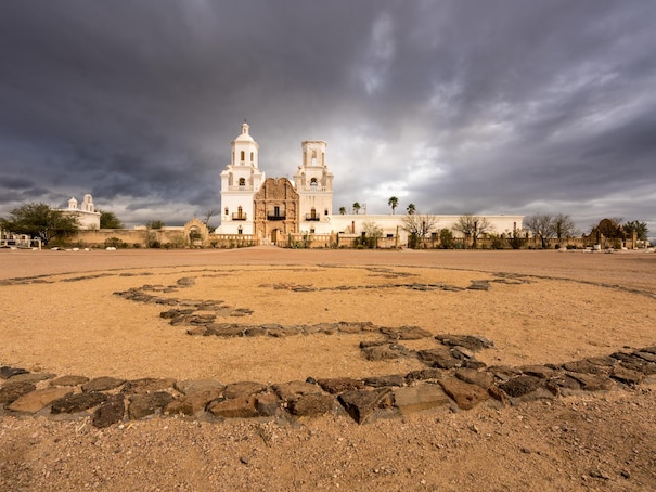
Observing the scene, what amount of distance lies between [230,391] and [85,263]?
21.4 metres

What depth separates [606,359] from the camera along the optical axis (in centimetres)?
455

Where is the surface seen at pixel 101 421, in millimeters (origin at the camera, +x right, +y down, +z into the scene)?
(-1992, 1539, 2895)

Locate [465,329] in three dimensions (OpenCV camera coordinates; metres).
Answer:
(2.52, 1.55, 6.14)

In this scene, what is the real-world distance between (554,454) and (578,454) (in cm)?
18

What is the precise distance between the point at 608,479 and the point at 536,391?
1.29 metres

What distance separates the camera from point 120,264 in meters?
19.6

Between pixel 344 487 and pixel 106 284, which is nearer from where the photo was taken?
pixel 344 487

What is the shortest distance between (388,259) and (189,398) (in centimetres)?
2522

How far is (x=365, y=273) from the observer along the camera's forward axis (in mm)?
15725

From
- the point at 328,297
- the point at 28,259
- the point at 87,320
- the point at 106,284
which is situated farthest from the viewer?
the point at 28,259

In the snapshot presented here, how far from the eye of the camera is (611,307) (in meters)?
8.19

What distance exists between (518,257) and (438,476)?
3388 centimetres

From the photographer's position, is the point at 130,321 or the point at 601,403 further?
the point at 130,321

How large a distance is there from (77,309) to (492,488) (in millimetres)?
8494

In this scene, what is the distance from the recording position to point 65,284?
11234 millimetres

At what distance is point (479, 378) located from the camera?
3815 mm

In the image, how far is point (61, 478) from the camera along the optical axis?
2246 mm

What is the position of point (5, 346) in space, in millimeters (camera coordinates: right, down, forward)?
(-4841, 1510, 4936)

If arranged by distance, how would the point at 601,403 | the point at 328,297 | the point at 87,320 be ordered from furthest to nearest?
the point at 328,297 > the point at 87,320 > the point at 601,403

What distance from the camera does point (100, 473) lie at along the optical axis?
232 cm

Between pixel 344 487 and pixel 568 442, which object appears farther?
pixel 568 442

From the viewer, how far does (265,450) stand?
8.61 ft
